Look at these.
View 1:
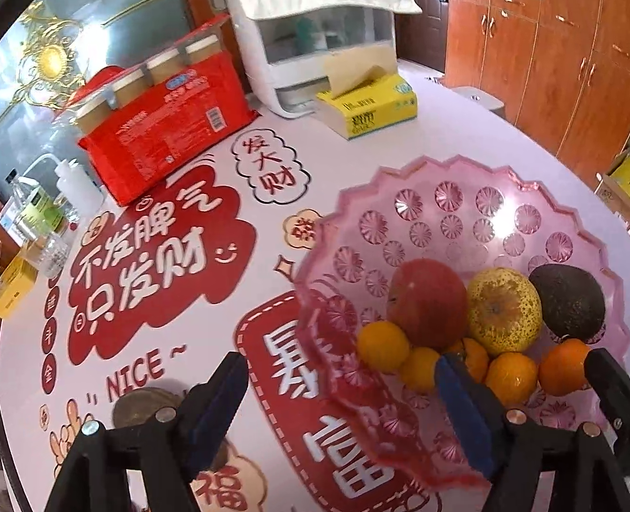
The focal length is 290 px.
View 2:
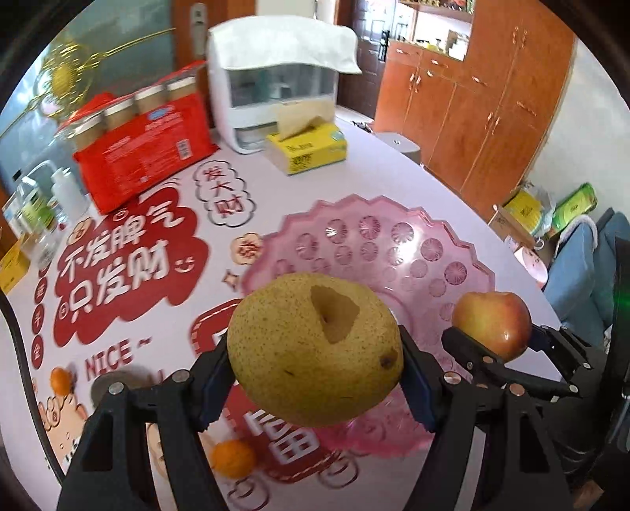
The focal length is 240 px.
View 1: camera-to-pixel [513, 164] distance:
33.2 cm
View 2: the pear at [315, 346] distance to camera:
7.1 cm
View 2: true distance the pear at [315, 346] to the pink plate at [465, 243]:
26.8 cm
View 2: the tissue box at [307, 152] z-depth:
39.2 cm
